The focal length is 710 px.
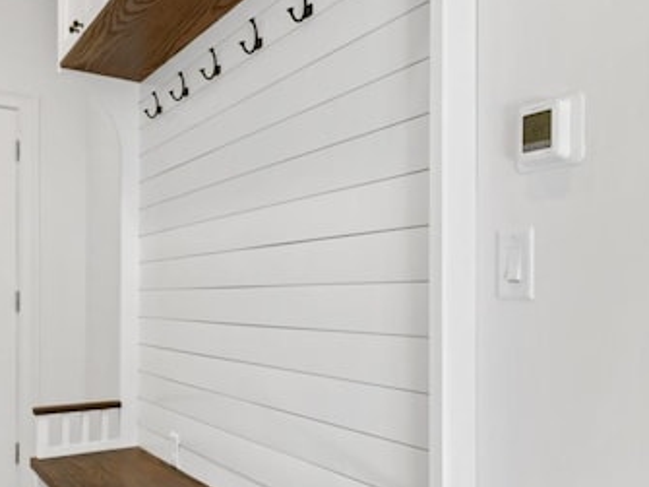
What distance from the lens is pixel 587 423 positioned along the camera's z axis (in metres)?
1.02

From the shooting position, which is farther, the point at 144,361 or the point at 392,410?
the point at 144,361

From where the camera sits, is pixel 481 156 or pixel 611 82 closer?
pixel 611 82

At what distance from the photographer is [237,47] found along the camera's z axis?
2.29 m

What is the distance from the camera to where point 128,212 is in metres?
3.12

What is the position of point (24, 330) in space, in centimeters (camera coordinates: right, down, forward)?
(-155, 46, 391)

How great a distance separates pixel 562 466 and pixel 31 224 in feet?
11.5

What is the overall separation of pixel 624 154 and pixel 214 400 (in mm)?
1716

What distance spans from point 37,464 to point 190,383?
2.36 ft

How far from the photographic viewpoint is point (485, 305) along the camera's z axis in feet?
3.95

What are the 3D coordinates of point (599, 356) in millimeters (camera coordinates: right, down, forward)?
(411, 168, 1008)

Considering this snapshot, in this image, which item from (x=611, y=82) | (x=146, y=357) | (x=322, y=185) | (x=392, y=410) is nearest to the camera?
(x=611, y=82)

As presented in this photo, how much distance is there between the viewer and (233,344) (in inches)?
88.3

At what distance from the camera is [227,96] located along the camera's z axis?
2.36m

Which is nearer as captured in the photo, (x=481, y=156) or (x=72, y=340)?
(x=481, y=156)

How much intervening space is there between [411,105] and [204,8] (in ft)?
3.63

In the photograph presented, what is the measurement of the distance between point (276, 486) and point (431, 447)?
871 mm

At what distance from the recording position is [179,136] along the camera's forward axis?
2.74 m

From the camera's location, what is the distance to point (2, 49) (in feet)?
13.0

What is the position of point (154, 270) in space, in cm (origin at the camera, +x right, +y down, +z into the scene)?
(-68, 11, 295)

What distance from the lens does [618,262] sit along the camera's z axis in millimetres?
991

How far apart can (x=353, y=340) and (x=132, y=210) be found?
1766 millimetres

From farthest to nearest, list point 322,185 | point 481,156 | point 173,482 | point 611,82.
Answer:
point 173,482, point 322,185, point 481,156, point 611,82
